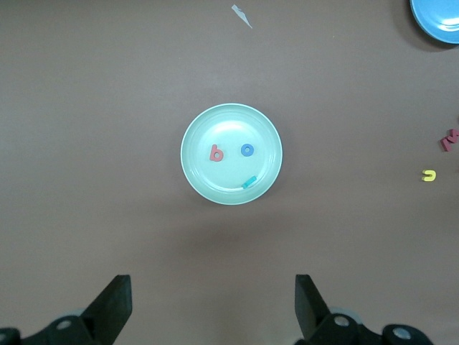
The gripper's remaining advance to be level with the blue plate at <232, 146> is 402 mm.
I need to move sideways to line up with the blue plate at <232, 146>, and the move is 10 mm to the right.
Seen from the wrist camera, the blue plate at <232, 146> sits off the gripper axis vertically, at 85 mm up.
